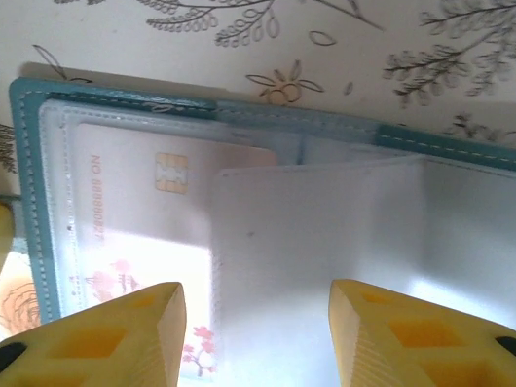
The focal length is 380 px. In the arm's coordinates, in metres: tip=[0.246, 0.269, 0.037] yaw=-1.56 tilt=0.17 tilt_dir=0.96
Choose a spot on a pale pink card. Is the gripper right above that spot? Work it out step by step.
Pale pink card: pixel (148, 212)
Where the gripper would land: (265, 258)
Offset right in the image: about -0.035 m
Offset up in the image: about 0.011 m
Image right, in the arm's axes = (cos(yaw), sin(yaw)) = (cos(-1.56), sin(-1.56)) = (0.011, -1.000)
Image up, in the arm's axes = (-sin(yaw), cos(yaw)) = (1.000, 0.011)
Move = offset right * image right + offset up * image up = -0.035 * (0.011, -1.000) + 0.011 * (1.000, 0.011) = (0.011, 0.035) m
Target = tip + move = (0.246, 0.269) + (0.011, 0.035) = (0.257, 0.304) m
Distance to move = sqrt(0.011^2 + 0.035^2) = 0.037 m
Lined up (within 0.02 m)? 0.037 >= 0.02, so no
